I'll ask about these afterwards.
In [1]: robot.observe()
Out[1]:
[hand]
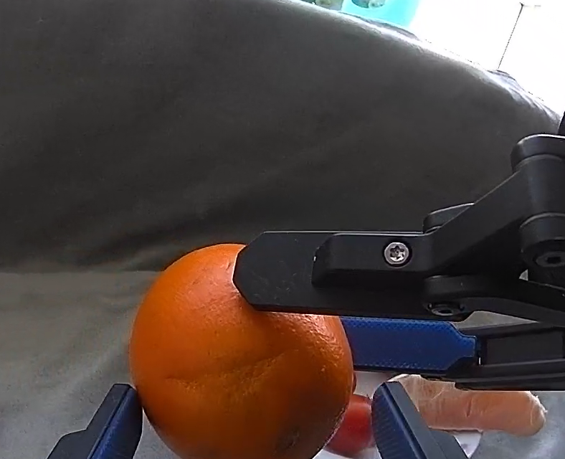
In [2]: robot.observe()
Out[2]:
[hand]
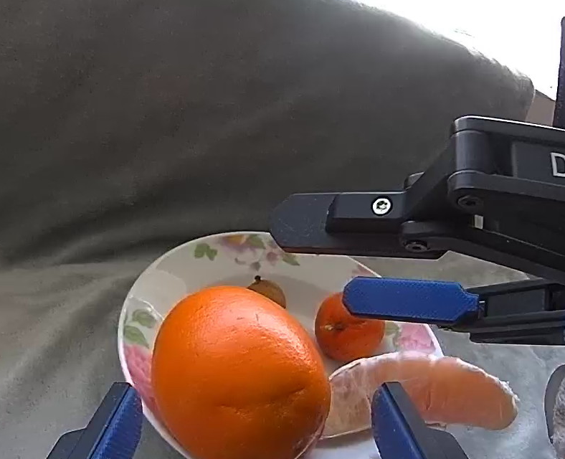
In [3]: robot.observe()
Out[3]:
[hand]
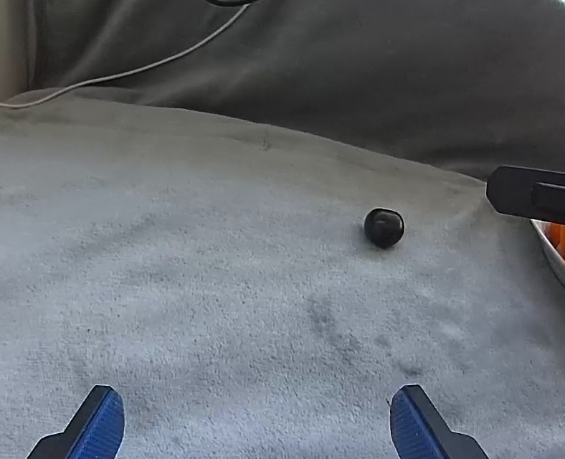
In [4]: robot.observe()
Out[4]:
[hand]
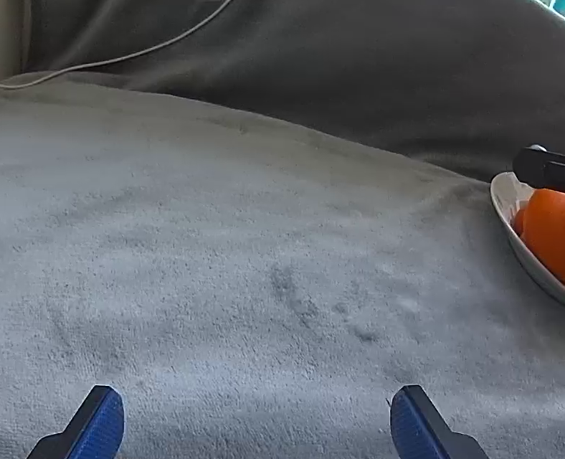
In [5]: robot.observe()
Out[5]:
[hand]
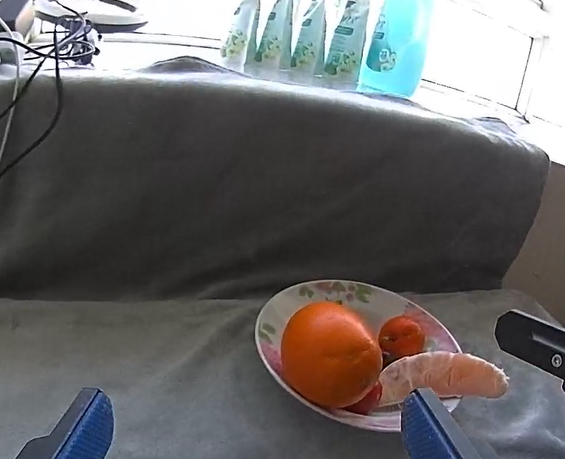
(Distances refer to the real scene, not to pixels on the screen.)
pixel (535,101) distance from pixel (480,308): 50 inches
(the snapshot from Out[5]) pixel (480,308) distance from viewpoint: 19 inches
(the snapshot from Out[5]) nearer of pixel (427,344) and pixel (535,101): pixel (427,344)
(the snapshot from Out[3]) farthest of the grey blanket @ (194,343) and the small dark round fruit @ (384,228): the small dark round fruit
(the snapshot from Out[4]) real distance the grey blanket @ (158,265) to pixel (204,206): 2 inches
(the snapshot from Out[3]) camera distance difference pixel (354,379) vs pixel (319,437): 1 inch
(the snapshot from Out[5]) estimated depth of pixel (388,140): 17 inches
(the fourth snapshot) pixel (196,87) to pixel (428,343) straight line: 11 inches
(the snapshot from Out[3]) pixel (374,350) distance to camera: 8 inches
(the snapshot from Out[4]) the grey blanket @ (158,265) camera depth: 9 inches
